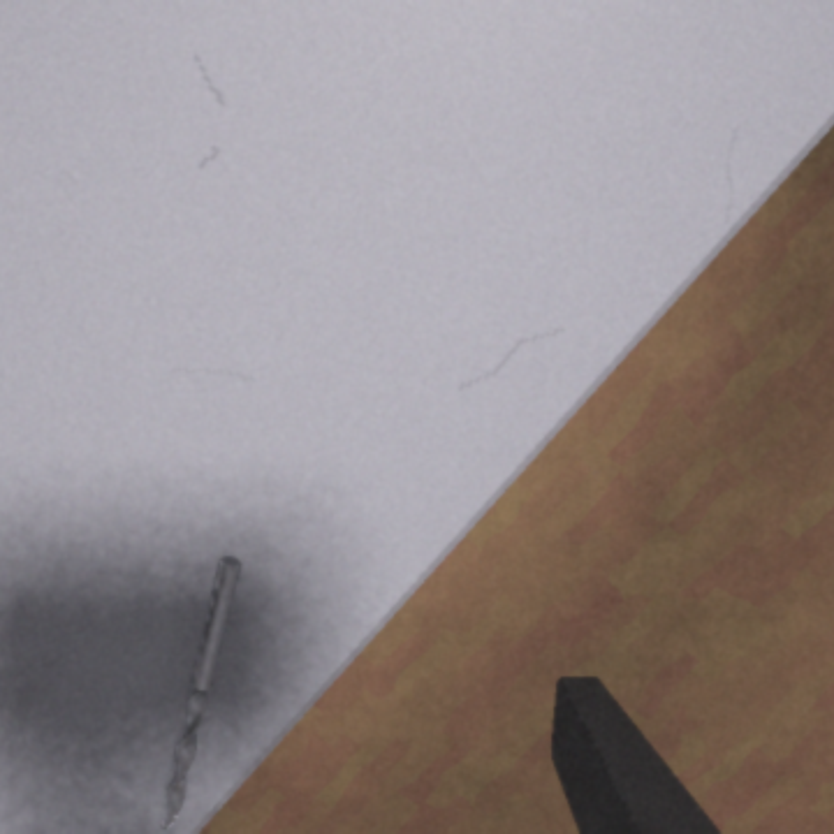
The drill bit has a depth from the camera of fourteen centimetres.
